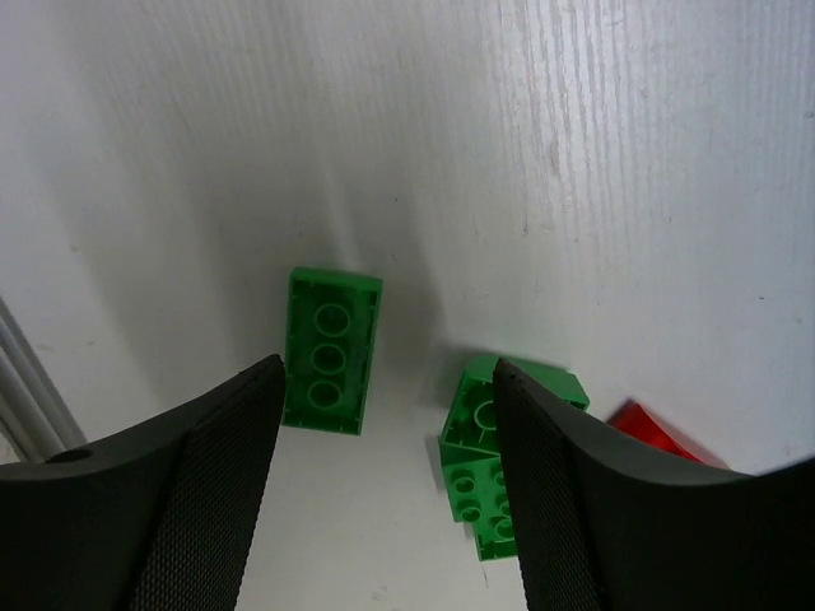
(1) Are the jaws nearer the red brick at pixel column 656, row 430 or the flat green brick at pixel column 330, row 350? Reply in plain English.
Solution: The flat green brick is the closer one.
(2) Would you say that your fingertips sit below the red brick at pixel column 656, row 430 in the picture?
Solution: No.
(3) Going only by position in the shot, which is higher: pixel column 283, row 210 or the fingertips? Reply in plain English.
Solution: In the shot, pixel column 283, row 210 appears higher than the fingertips.
